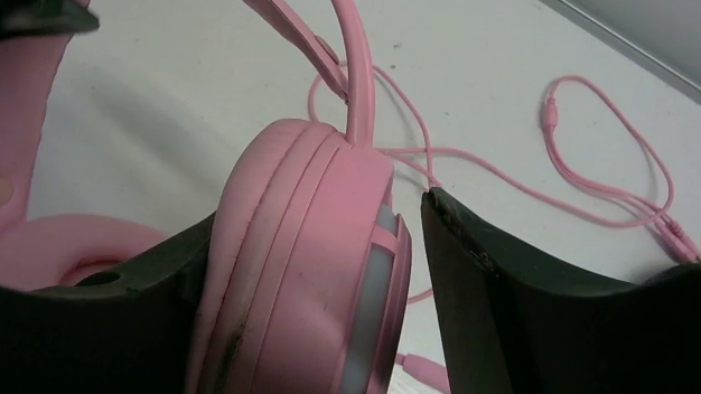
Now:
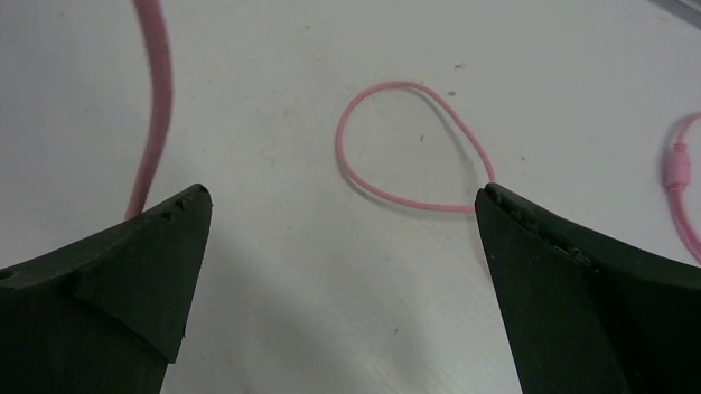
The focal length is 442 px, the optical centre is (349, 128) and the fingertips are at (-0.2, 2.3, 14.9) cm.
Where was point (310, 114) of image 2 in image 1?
[286, 86]
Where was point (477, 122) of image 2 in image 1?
[412, 89]
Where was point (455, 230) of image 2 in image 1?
[396, 162]
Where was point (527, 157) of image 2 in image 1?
[450, 112]
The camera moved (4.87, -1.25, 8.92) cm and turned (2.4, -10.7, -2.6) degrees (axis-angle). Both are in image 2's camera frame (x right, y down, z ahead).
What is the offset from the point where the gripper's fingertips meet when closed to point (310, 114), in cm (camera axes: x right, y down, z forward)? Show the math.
In image 1: (286, 86)
Lens distortion: small
With the camera's turn undone = (286, 86) rotated by (-2.4, 10.7, 2.6) degrees = (371, 104)
Parallax in x = 371 − 310 = 61 px
Pixels from centre = 371 − 349 = 22 px
Depth = (focal length × move right − pixels from centre × move ahead) / parallax = (442 × 4.87 − 22 × 8.92) / 61 = (2152.54 − 196.24) / 61 = 1956.3 / 61 = 32.1 cm
Right of the camera = (x − centre x) × depth / focal length = (310 − 349) × 32.1 / 442 = -2.8 cm
Down from the camera = (y − centre y) × depth / focal length = (114 − 128) × 32.1 / 442 = -1.0 cm
Offset = (right, down, depth) − fingertips = (-2.8, -1.0, 32.1) − (-0.2, 2.3, 14.9) = (-2.6, -3.3, 17.2) cm
If I closed now, would that point be between the fingertips? no
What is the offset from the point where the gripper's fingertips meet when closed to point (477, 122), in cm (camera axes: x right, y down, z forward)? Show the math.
In image 1: (412, 89)
Lens distortion: small
With the camera's turn undone = (412, 89) rotated by (-2.4, 10.7, 2.6) degrees = (501, 111)
Parallax in x = 501 − 477 = 24 px
Pixels from centre = 501 − 349 = 152 px
Depth = (focal length × move right − pixels from centre × move ahead) / parallax = (442 × 4.87 − 152 × 8.92) / 24 = (2152.54 − 1355.84) / 24 = 796.7 / 24 = 33.2 cm
Right of the camera = (x − centre x) × depth / focal length = (477 − 349) × 33.2 / 442 = 9.6 cm
Down from the camera = (y − centre y) × depth / focal length = (122 − 128) × 33.2 / 442 = -0.5 cm
Offset = (right, down, depth) − fingertips = (9.6, -0.5, 33.2) − (-0.2, 2.3, 14.9) = (9.8, -2.8, 18.3) cm
If I closed now, would that point be between the fingertips? no
